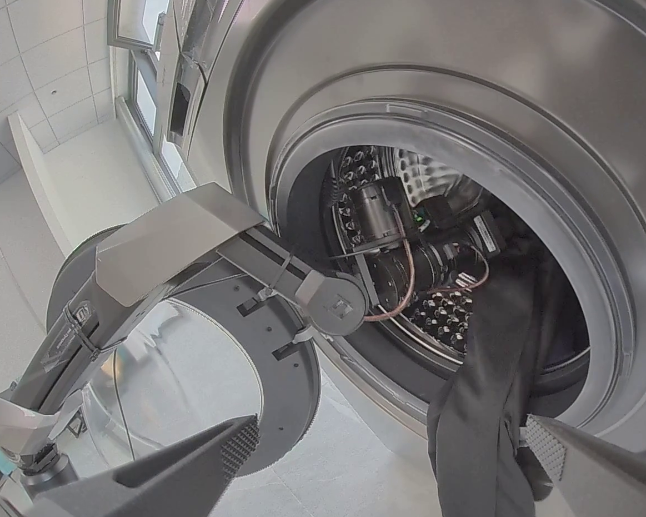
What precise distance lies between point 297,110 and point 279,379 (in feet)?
1.106

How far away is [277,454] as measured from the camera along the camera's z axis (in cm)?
42.7

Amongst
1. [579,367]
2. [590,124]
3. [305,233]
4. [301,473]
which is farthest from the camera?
[301,473]

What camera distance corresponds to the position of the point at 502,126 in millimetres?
93

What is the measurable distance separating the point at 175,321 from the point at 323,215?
9.17 inches

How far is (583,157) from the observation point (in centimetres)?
7.4

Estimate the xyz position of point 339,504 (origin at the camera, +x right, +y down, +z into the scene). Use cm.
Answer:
(1.1, 54.6, 51.9)

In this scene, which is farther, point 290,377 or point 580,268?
point 290,377

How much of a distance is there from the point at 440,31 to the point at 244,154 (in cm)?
21.6

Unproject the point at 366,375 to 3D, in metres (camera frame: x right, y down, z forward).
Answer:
(0.058, 0.165, 0.385)

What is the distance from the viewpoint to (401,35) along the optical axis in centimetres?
10.2

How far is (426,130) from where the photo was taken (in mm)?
115

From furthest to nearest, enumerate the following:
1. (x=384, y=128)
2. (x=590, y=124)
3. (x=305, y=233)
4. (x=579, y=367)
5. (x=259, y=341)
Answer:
1. (x=259, y=341)
2. (x=305, y=233)
3. (x=579, y=367)
4. (x=384, y=128)
5. (x=590, y=124)

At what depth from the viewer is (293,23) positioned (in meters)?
0.136

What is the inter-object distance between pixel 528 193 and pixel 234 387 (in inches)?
16.05

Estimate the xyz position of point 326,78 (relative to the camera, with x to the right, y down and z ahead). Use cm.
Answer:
(-0.1, -10.1, 14.9)

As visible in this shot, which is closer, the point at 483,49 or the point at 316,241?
the point at 483,49

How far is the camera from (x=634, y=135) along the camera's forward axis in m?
0.055

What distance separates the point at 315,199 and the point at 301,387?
263 mm

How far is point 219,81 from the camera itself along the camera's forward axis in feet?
0.704

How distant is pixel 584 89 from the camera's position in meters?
0.062

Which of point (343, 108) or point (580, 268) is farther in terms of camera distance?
point (343, 108)

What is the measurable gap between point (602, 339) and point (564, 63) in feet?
0.406
